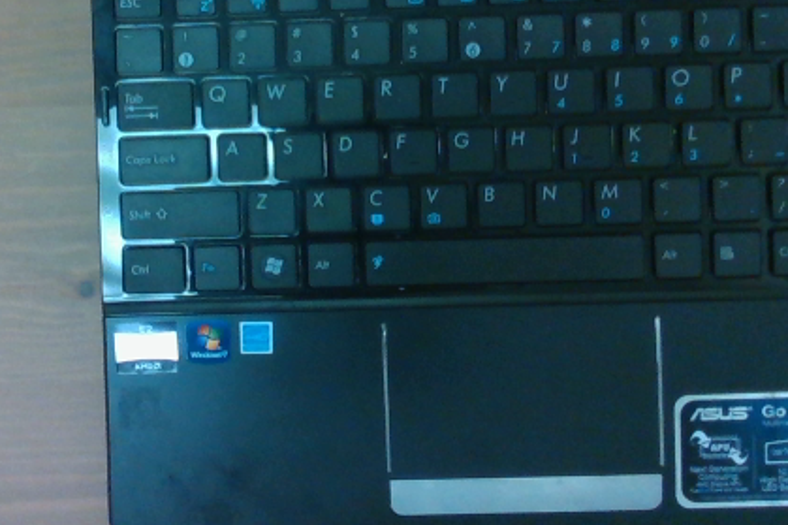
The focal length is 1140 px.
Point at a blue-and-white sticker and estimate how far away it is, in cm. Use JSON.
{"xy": [756, 448], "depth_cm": 30.0}
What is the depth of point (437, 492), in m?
0.301
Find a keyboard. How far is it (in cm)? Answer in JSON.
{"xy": [461, 132], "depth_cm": 30.5}
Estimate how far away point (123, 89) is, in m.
0.308
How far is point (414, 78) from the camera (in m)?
0.307
